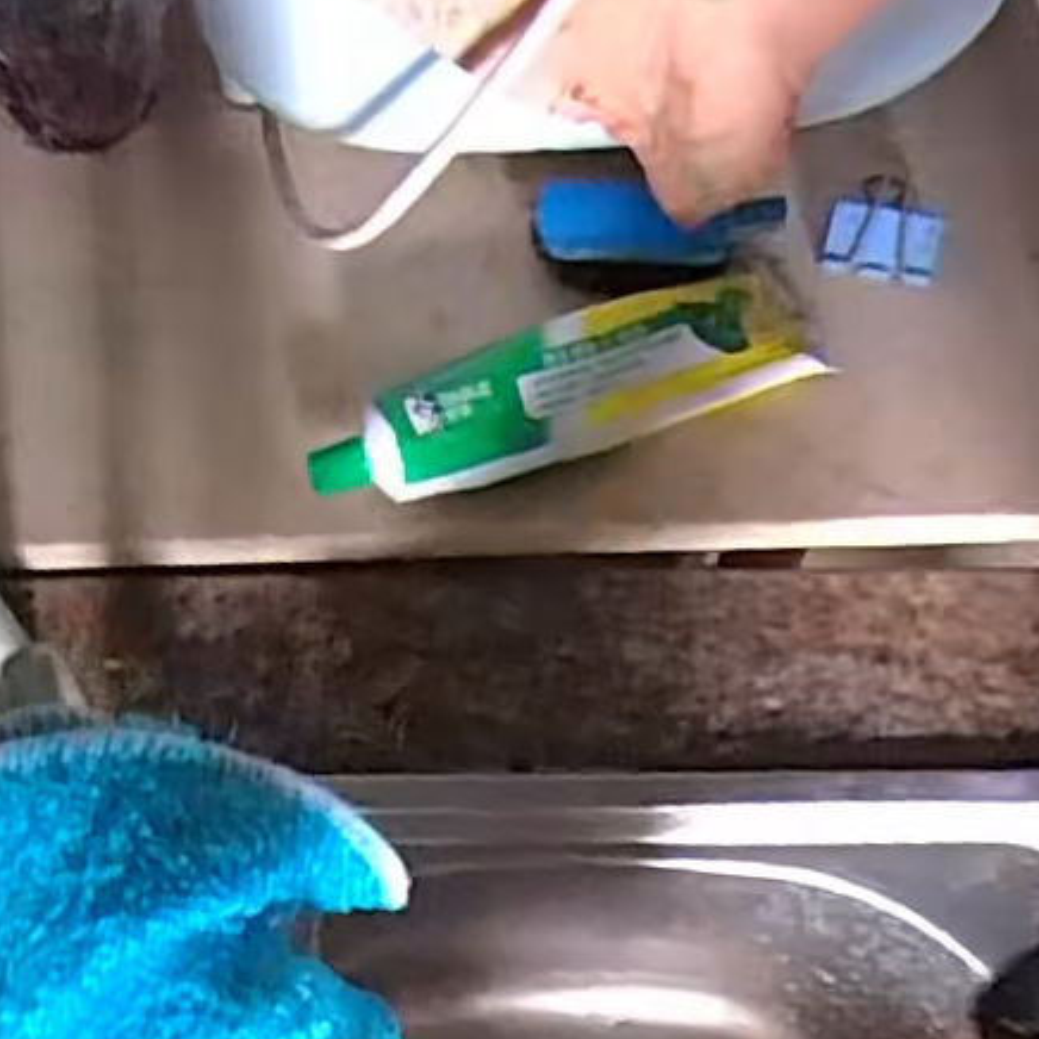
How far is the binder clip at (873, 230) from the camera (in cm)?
55.0
